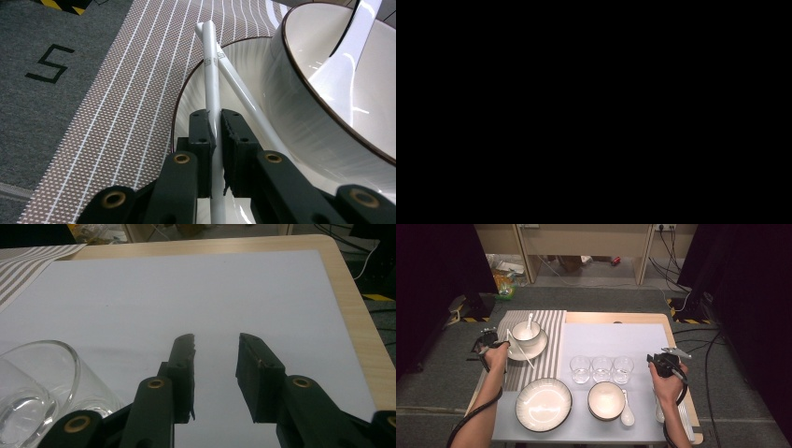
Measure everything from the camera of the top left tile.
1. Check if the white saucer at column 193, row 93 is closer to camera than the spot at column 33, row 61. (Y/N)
Y
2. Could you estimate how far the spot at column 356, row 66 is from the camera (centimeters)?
about 13.1 centimeters
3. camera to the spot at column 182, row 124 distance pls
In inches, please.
about 4.0 inches
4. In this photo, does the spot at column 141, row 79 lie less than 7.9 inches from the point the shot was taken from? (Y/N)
Y
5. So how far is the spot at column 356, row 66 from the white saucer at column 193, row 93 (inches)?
about 4.2 inches
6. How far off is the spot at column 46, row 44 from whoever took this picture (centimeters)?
about 90.2 centimeters
